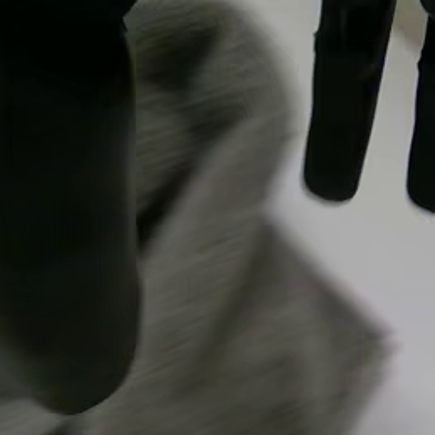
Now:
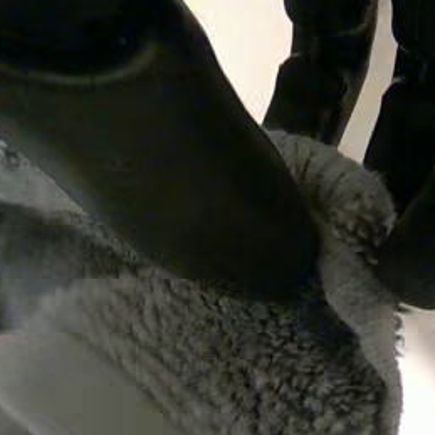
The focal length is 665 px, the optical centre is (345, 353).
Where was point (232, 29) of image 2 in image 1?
out of view
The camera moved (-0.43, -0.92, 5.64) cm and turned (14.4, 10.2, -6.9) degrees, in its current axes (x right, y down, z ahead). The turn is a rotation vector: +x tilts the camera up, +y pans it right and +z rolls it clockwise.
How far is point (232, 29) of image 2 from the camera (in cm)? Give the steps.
Match in image 1: out of view, so can't triangulate
Estimated depth ~ 80.4 cm
